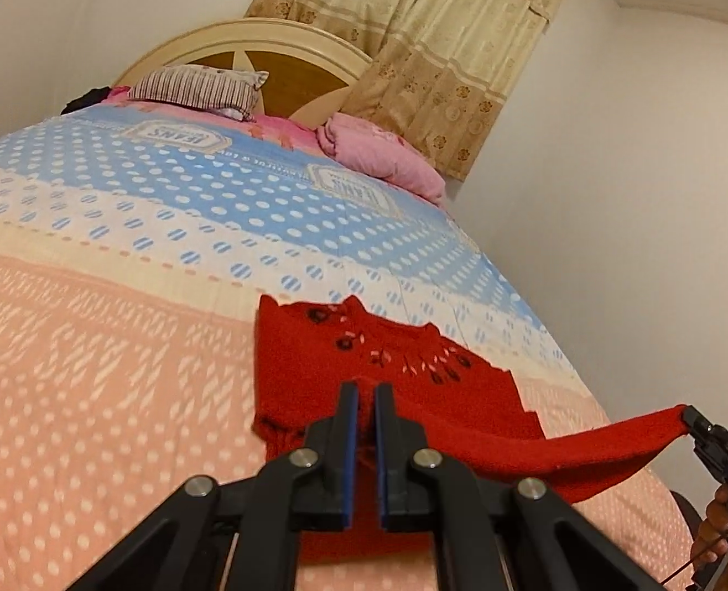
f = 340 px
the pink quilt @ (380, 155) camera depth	1.310 metres
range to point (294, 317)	0.408 metres
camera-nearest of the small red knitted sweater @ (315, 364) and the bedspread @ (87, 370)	The bedspread
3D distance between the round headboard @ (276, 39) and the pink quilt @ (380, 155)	0.859 metres
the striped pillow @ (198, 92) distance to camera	1.141 metres
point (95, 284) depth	0.298 metres
